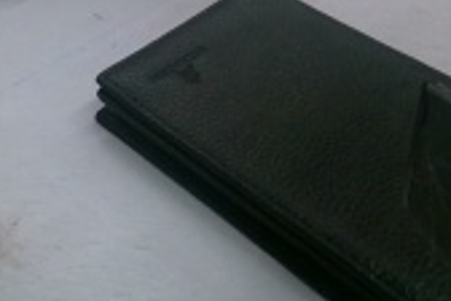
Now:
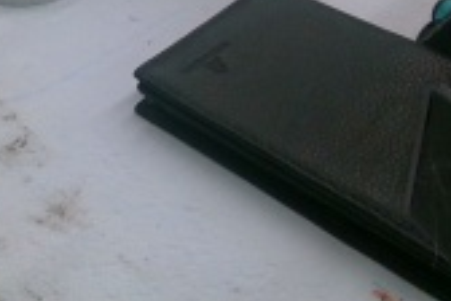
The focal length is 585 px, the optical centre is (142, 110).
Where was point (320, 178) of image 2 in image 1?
[292, 221]
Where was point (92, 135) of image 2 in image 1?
[39, 154]
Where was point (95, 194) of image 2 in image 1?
[35, 226]
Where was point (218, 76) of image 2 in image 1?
[184, 91]
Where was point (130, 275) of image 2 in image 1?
out of view
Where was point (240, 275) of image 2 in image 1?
out of view
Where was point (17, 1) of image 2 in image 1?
out of view
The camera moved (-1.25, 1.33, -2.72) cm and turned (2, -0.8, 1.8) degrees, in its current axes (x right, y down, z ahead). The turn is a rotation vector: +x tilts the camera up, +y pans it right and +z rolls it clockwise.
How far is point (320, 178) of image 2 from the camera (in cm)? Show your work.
In image 1: (292, 221)
Lens distortion: small
Corrected for the turn = (292, 221) rotated by (-2, 0.8, -1.8) degrees = (306, 238)
Disparity in y = 238 - 178 = 60 px
Pixels from centre = 238 - 110 = 128 px
Depth = (focal length · move down - pixels from centre · move ahead) / disparity = (585 · 1.33 - 128 · (-2.72)) / 60 = (778.05 - (-348.16)) / 60 = 1126.21 / 60 = 18.8 cm
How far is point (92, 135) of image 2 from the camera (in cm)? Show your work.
In image 1: (39, 154)
Lens distortion: small
Corrected for the turn = (39, 154) rotated by (-2, 0.8, -1.8) degrees = (49, 178)
Disparity in x = 49 - 92 = -43 px
Pixels from centre = 49 - 142 = -93 px
Depth = (focal length · move right - pixels from centre · move ahead) / disparity = (585 · (-1.25) - (-93) · (-2.72)) / (-43) = (-731.25 - 252.96) / (-43) = -984.21 / (-43) = 22.9 cm
